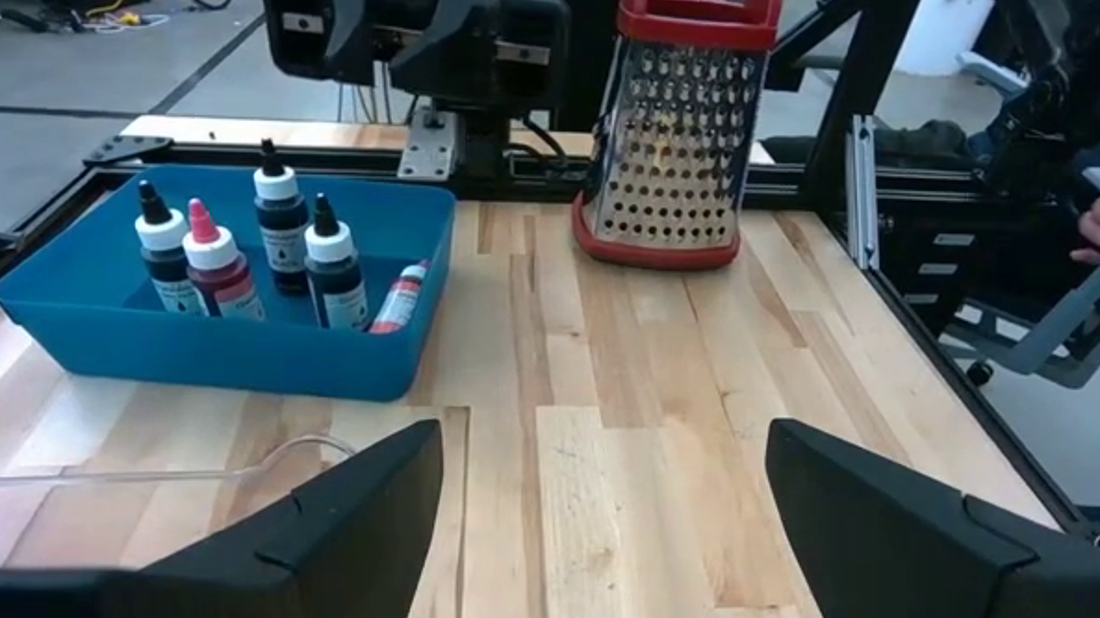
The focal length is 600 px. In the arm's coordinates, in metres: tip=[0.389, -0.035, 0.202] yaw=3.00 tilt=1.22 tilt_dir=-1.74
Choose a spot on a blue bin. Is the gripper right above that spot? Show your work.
Blue bin: at (331, 368)
Going straight down, the gripper lands: below the picture
Error right in the picture ≈ -0.138 m
Error up in the picture ≈ 0.202 m
Picture right, in the arm's axes = (cos(yaw), sin(yaw)) = (cos(3.00), sin(3.00)) = (-0.990, 0.141)
Picture up, in the arm's axes = (-sin(yaw), cos(yaw)) = (-0.141, -0.990)
Move = error right * picture right + error up * picture up = -0.138 * (-0.990, 0.141) + 0.202 * (-0.141, -0.990) = (0.108, -0.219) m
Goal = tip + move = (0.389, -0.035) + (0.108, -0.219) = (0.497, -0.254) m
Distance to move = sqrt(0.108^2 + (-0.219)^2) = 0.244 m
Lined up (within 0.02 m)? 0.244 >= 0.02, so no
